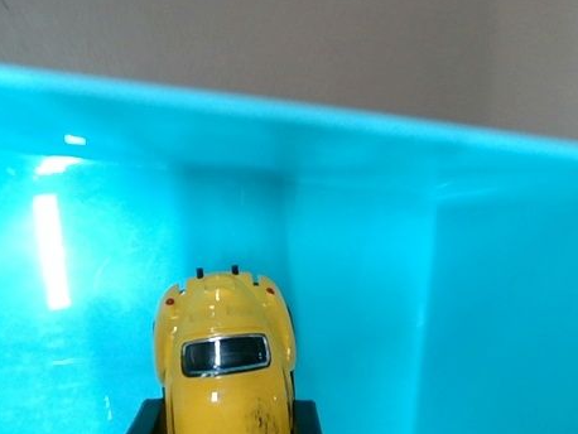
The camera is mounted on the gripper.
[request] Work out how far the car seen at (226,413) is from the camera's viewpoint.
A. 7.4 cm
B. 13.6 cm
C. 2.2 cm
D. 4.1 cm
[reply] B
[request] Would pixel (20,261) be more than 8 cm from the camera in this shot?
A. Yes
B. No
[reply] A
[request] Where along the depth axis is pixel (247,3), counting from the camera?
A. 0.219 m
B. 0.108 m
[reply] A
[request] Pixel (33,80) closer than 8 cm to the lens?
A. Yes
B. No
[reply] B
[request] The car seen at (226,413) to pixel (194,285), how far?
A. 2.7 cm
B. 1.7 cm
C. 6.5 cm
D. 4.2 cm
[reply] D
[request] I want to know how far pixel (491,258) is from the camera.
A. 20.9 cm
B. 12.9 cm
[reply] A
